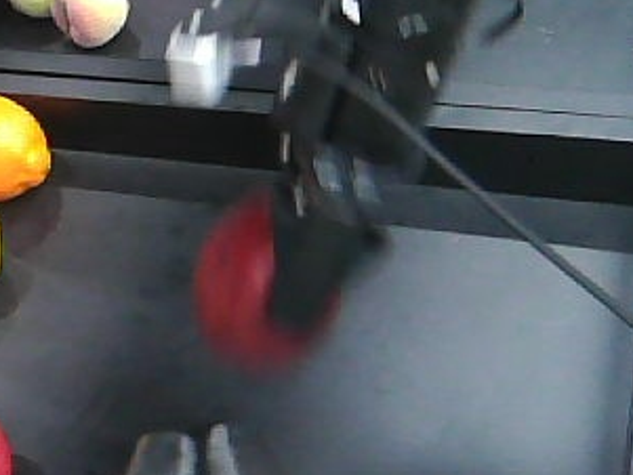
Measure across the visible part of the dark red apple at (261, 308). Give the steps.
True span ≈ 7.7 cm
Edge pixels: (214, 229), (293, 360)
Span in the image = √((293 - 214)² + (360 - 229)²) = 153 px
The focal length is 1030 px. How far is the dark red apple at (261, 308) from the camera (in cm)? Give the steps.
Depth = focal length · true span / span in the image = 1030 · 7.7 / 153 = 51.8 cm
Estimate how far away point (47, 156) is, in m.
0.925
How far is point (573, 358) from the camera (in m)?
0.720
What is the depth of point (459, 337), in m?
0.750
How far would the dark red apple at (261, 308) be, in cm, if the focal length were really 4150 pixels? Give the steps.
Depth = focal length · true span / span in the image = 4150 · 7.7 / 153 = 208.9 cm
